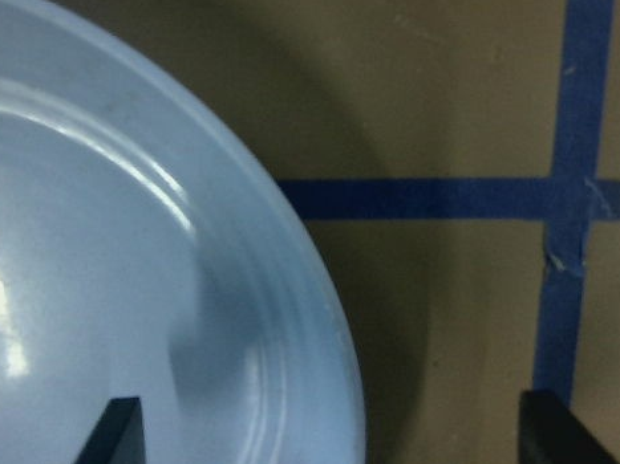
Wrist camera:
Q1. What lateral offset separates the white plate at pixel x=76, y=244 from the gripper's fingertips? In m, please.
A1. left 0.061

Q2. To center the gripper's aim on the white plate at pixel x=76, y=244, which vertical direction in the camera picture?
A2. up

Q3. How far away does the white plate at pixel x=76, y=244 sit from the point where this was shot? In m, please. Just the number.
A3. 0.146

